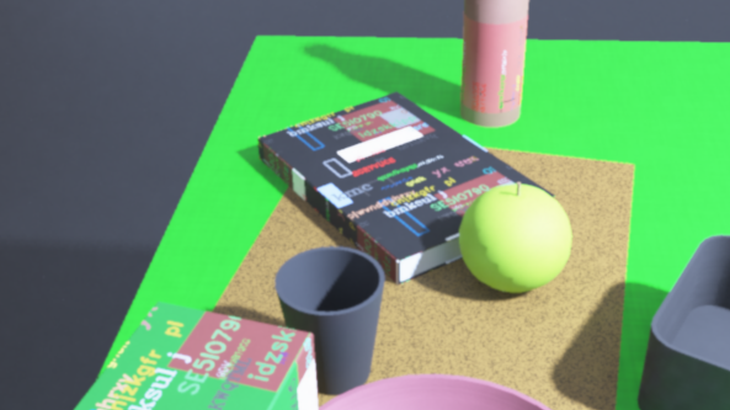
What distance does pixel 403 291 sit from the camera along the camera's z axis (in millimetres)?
694

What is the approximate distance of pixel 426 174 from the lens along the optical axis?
30.83 inches

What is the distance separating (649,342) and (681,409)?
0.042m

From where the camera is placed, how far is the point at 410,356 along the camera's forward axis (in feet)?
2.092

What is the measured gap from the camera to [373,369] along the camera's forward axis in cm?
62.8

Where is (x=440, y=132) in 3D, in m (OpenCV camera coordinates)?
(0.065, -0.063, 0.839)

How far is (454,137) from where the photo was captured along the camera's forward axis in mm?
831

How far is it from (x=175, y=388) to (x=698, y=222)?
561 mm

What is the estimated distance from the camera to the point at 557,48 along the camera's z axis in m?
1.027

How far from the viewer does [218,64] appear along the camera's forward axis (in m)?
2.866

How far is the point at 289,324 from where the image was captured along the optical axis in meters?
0.582

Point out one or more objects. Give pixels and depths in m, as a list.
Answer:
- bottle (494, 35): 0.839 m
- cup (334, 331): 0.568 m
- book (389, 180): 0.777 m

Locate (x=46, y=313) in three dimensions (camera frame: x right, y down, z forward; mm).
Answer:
(-646, 219, 1925)
